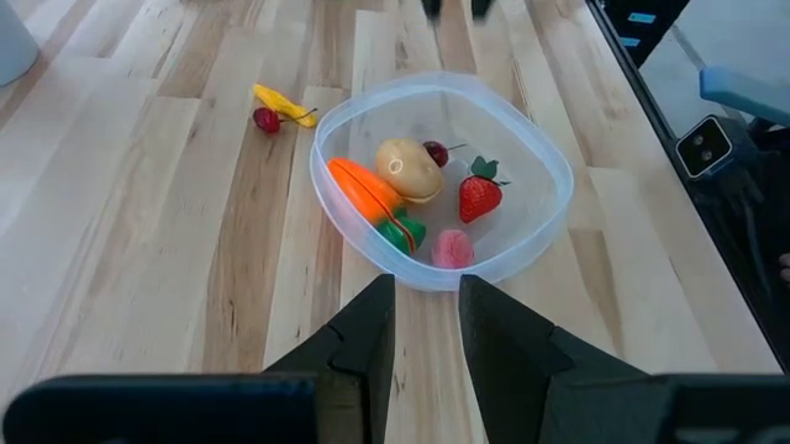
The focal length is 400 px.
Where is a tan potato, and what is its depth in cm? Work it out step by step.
Pixel: (407, 169)
Opposite edges: (381, 142), (438, 194)
Apparent size = sqrt((438 - 381)**2 + (194 - 142)**2) = 77 px
True size ~ 5.9 cm
Depth = focal length * true size / apparent size = 400 * 5.9 / 77 = 30.6 cm
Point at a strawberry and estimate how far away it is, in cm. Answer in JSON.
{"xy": [479, 196], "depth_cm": 29.2}
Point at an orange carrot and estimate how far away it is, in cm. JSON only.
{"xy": [364, 191], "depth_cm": 26.9}
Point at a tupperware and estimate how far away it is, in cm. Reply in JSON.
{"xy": [542, 160], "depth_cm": 35.0}
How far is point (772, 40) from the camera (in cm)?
256.2
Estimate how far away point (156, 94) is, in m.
0.35
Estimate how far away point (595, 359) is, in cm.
6.3
